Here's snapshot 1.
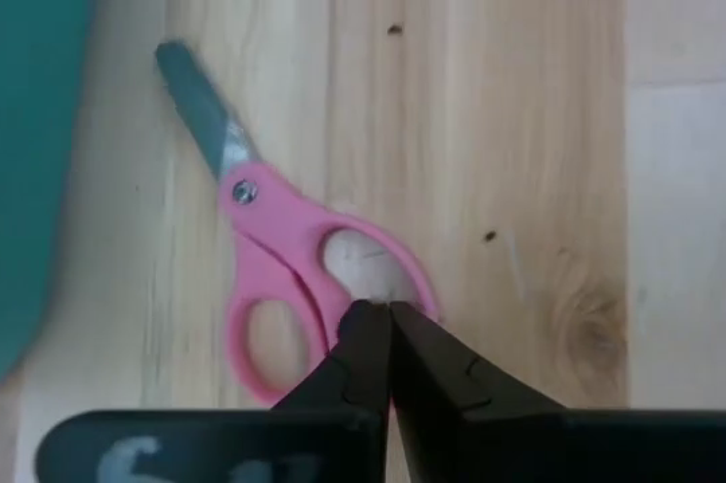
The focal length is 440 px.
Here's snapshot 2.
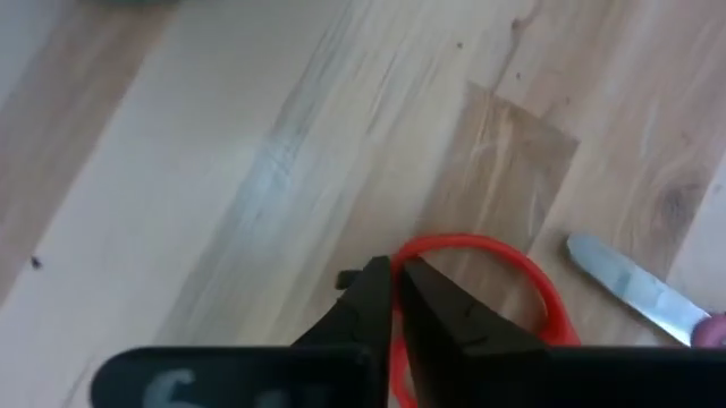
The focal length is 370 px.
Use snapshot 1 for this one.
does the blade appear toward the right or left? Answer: Left.
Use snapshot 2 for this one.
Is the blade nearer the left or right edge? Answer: Right.
